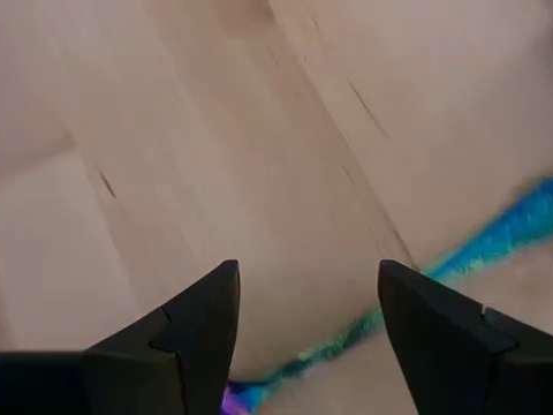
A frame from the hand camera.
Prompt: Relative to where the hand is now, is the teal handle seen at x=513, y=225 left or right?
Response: Right!

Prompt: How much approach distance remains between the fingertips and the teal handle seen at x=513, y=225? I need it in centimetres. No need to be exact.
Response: The teal handle seen at x=513, y=225: 4 centimetres.

